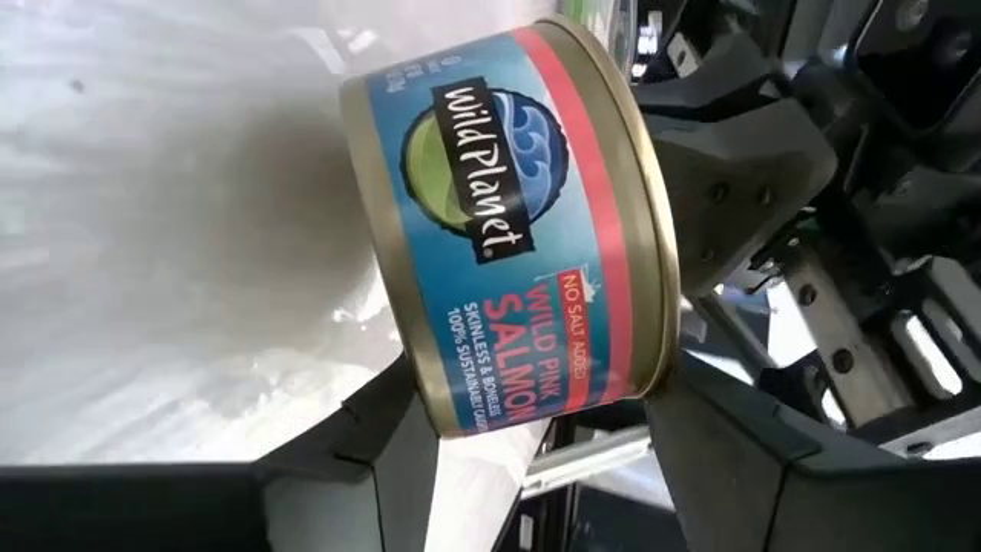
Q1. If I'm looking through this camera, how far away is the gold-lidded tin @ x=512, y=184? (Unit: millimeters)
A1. It's roughly 70 mm from the lens.

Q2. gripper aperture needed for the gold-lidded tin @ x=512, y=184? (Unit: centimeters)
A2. I'd put it at 4.3 cm.

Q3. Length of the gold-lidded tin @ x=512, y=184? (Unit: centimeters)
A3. About 6.4 cm.

